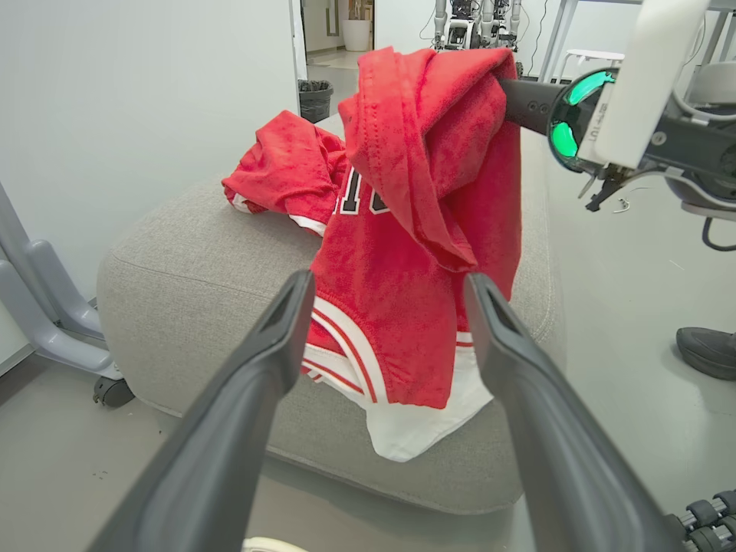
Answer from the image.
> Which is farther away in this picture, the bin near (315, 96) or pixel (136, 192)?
the bin near (315, 96)
